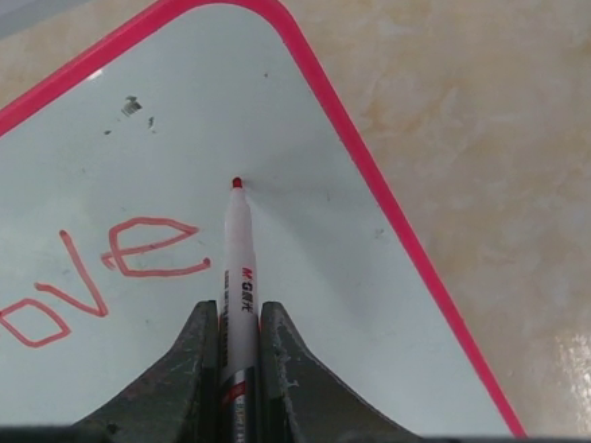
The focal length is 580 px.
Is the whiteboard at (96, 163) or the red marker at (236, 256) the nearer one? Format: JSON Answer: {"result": "red marker"}
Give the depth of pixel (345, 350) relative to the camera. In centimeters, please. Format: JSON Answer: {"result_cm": 23.6}
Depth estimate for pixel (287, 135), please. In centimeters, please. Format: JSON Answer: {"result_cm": 17.7}
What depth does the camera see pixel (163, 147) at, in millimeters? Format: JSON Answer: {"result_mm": 175}
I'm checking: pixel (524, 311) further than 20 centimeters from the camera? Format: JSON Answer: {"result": true}
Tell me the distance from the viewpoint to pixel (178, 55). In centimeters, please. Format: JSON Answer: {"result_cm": 16.0}
